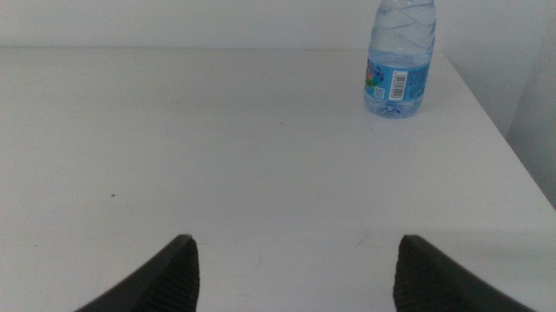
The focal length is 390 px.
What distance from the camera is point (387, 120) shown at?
0.439 metres

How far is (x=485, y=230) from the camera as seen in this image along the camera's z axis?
300 millimetres

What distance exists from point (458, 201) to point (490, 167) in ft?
0.213

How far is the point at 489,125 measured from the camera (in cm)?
42.8

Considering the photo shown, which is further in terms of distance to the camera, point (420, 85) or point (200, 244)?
point (420, 85)

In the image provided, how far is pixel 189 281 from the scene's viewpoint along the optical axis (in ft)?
0.351

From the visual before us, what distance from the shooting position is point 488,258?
0.279 metres

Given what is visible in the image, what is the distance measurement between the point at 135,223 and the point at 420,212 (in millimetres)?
230

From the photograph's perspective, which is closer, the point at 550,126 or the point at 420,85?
the point at 420,85

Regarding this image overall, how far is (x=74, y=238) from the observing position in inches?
12.04

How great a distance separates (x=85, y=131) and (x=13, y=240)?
15.5 centimetres

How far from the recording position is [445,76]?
1.744ft

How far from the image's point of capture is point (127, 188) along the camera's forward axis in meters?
0.353

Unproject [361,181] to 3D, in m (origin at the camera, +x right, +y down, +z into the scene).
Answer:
(0.076, 0.024, 0.354)

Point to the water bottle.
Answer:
(400,64)

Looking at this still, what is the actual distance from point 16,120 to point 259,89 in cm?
28.2

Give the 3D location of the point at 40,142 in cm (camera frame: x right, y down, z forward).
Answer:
(-24.7, -1.3, 41.1)

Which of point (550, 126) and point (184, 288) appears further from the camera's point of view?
point (550, 126)
